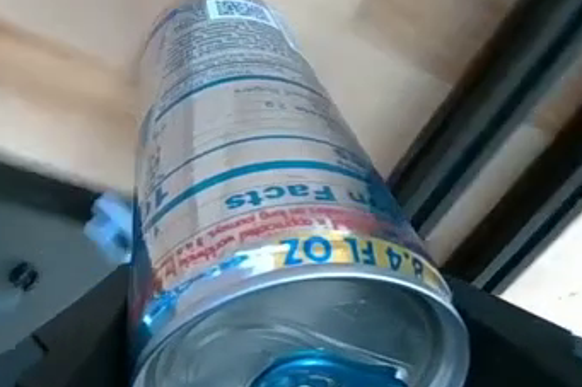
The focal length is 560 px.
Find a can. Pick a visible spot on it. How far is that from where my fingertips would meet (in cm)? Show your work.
Where the fingertips would meet: at (299, 287), depth ≈ 10.9 cm
Can: at (299, 340), depth ≈ 7.6 cm
Forward = object depth - fingertip depth = 7.6 - 10.9 = -3.3 cm
Right of the fingertips ≈ -0.3 cm
Down from the fingertips ≈ 0.2 cm
Distance = √(forward² + right² + down²) = √((-3.3)² + (-0.3)² + 0.2²) = 3.3 cm
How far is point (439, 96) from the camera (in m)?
0.21
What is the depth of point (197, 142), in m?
0.09
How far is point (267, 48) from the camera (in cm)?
12.4
